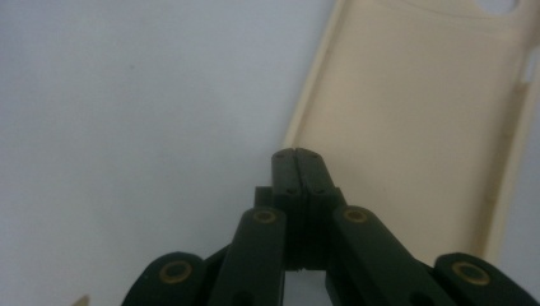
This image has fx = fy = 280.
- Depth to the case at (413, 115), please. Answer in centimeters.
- 11.7 centimeters
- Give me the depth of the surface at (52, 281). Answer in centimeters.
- 12.0 centimeters
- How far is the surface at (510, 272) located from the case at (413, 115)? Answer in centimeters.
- 6.5 centimeters
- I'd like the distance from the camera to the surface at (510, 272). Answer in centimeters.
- 9.5 centimeters
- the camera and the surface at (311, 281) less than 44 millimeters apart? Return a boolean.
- False
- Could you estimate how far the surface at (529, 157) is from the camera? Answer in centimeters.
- 10.9 centimeters
